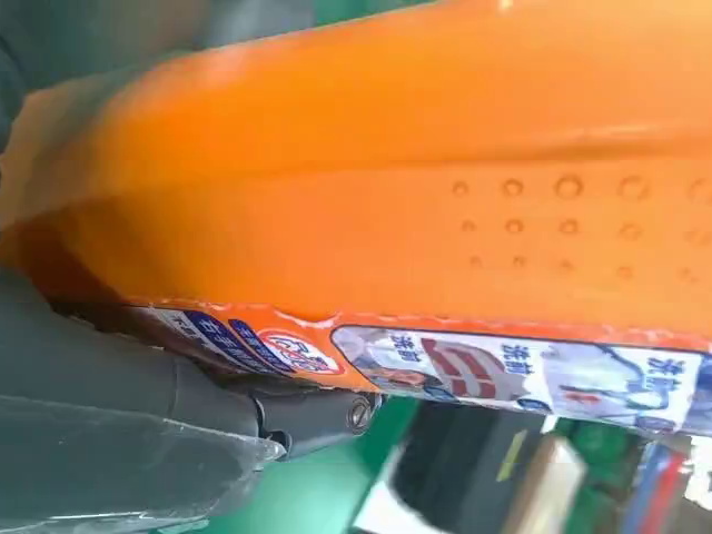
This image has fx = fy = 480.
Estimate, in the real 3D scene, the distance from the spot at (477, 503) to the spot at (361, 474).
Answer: approximately 16.9 cm
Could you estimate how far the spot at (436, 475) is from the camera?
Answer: approximately 63.3 cm
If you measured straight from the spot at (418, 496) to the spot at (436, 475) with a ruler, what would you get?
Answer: approximately 3.7 cm
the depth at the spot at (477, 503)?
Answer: approximately 63.2 cm
